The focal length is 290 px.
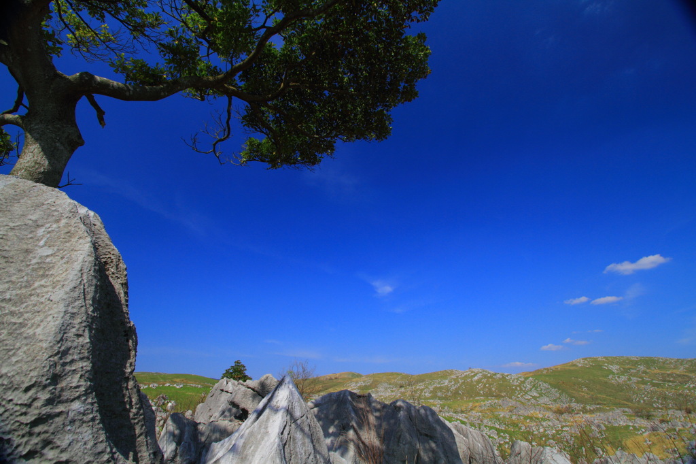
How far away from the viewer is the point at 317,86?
992cm

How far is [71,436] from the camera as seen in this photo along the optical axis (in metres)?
2.36

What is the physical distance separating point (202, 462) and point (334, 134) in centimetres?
1015

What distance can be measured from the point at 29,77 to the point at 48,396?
272 inches

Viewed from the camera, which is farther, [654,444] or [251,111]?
[654,444]

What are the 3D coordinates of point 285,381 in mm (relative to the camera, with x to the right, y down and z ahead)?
(-1015, 2435, 4746)

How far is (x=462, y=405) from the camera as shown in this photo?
29.8 m

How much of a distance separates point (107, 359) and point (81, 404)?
0.49 m

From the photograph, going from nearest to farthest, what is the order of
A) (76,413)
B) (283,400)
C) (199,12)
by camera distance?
1. (76,413)
2. (283,400)
3. (199,12)

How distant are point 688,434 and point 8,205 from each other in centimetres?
2045

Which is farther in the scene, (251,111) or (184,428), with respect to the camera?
(251,111)

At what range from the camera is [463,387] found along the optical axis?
145 ft

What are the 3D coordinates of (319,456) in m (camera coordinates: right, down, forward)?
(-0.40, 3.16, 4.10)

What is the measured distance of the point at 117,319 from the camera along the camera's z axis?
10.6 feet

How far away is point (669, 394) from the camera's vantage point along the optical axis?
28531mm

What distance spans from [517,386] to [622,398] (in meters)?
10.9

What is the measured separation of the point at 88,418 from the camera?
2471 mm

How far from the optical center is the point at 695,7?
632 cm

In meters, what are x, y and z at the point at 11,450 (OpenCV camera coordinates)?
(-2.51, 1.63, 2.17)

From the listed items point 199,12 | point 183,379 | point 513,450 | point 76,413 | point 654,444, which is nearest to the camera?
point 76,413

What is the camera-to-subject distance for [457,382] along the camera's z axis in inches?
1837

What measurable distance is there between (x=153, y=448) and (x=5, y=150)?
509 inches

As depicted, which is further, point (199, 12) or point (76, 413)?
point (199, 12)
